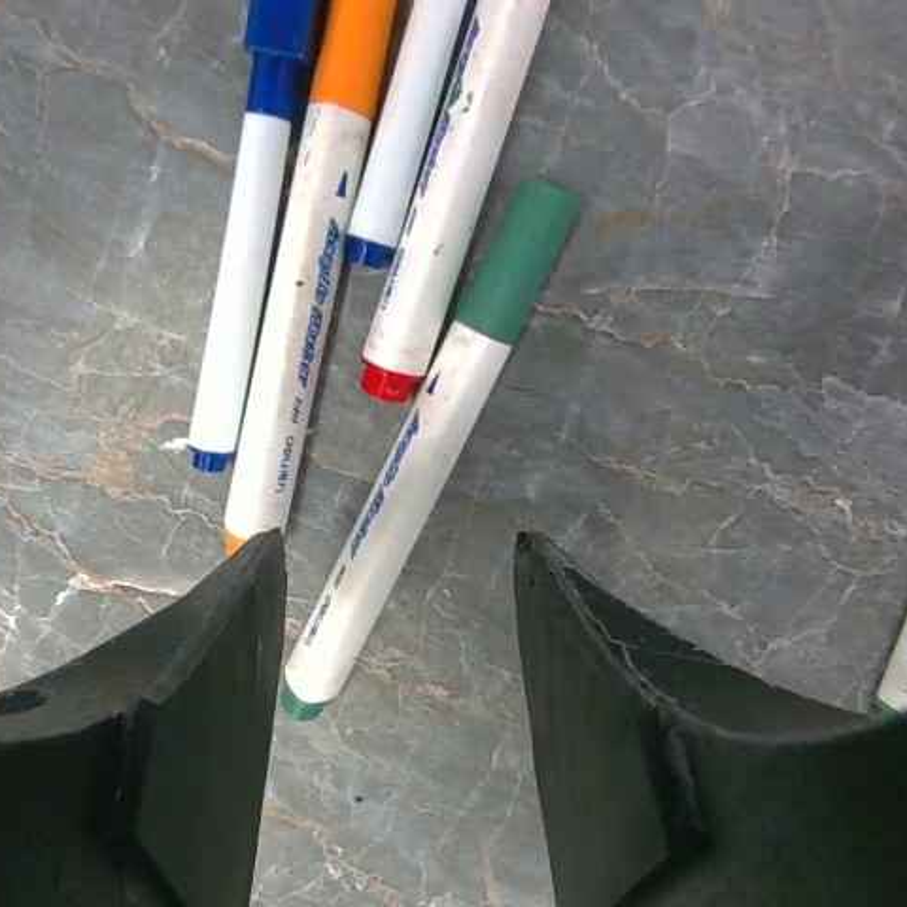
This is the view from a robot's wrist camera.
Q1. Align with the blue pen cap @ (282, 42): left or right?
A1. left

Q2. How far forward must the end effector still travel before its fingertips draw level with the blue pen cap @ (282, 42)?
A2. 71 mm

